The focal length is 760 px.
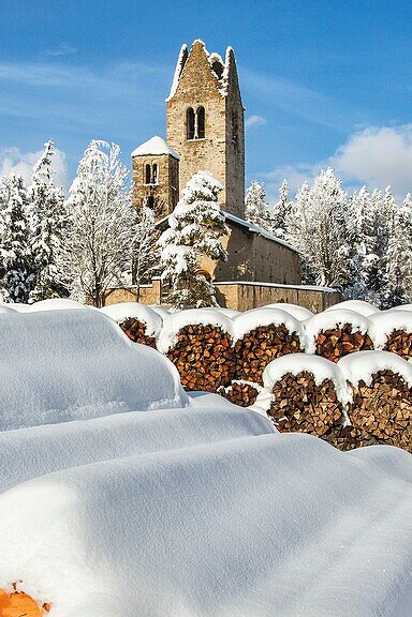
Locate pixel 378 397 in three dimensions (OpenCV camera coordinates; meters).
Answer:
(1.91, 1.00, 8.67)

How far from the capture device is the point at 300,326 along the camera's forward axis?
977 cm

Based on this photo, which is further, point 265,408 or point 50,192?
point 50,192

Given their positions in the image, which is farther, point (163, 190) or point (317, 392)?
point (163, 190)

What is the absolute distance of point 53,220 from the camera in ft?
107

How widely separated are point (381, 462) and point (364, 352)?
4.50 m

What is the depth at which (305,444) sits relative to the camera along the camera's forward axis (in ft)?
12.9

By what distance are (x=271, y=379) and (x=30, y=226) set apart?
969 inches

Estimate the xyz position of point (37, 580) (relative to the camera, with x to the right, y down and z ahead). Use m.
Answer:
(-0.47, 0.75, 2.06)

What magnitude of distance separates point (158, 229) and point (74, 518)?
40.2 m

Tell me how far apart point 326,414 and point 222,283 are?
91.5ft

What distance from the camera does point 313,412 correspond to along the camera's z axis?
28.9 feet

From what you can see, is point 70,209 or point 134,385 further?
point 70,209

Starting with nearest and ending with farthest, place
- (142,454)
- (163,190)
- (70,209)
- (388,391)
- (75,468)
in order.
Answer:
(75,468) → (142,454) → (388,391) → (70,209) → (163,190)

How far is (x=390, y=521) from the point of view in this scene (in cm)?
341

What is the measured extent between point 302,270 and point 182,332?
42691 millimetres

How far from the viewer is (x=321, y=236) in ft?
173

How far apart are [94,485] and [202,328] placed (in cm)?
744

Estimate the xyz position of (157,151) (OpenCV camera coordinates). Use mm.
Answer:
(-3054, -9754, 47591)

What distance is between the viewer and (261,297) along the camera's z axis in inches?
1496

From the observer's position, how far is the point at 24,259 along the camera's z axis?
3177cm

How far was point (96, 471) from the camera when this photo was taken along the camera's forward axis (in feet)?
8.05

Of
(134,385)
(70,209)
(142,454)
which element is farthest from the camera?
(70,209)
